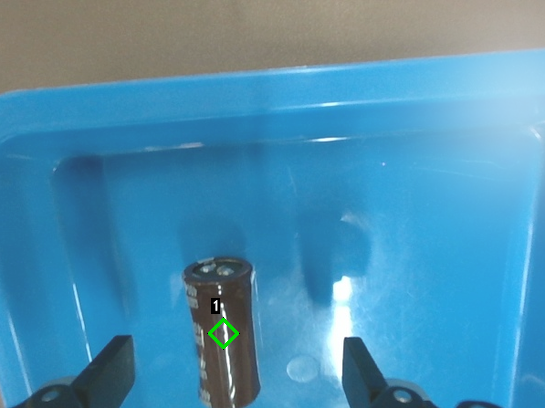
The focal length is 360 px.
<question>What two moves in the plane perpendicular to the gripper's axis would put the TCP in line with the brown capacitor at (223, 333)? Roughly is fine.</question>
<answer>Needs 0 cm left and 2 cm up to point at the brown capacitor at (223, 333).</answer>
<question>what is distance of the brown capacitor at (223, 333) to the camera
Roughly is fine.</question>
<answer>14 cm from the camera.</answer>
